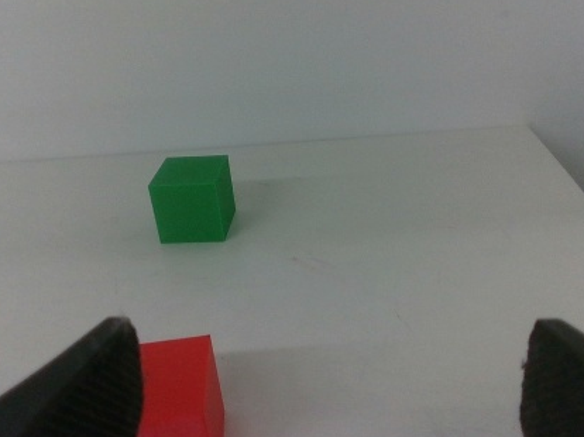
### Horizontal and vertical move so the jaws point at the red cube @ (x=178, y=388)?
Left by 5.7 cm / down by 9.9 cm.

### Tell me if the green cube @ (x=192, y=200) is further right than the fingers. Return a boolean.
False

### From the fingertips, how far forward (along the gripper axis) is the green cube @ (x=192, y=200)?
33.7 cm.

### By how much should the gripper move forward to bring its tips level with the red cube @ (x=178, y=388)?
12.4 cm.

